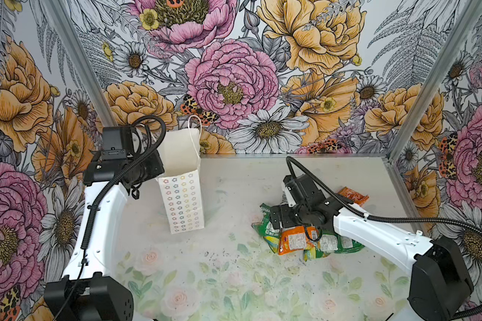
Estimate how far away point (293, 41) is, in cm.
90.3
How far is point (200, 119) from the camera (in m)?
1.132
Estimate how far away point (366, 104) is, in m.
1.086
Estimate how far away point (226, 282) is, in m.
0.884
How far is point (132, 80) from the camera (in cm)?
99.7
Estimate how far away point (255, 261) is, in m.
0.928
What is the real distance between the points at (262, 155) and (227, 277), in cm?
59.4
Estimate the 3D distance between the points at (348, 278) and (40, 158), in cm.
96.8
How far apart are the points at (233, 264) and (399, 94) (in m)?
0.868
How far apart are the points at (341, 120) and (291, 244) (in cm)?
55.9
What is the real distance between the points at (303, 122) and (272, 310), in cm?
71.9
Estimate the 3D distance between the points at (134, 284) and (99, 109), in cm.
64.9
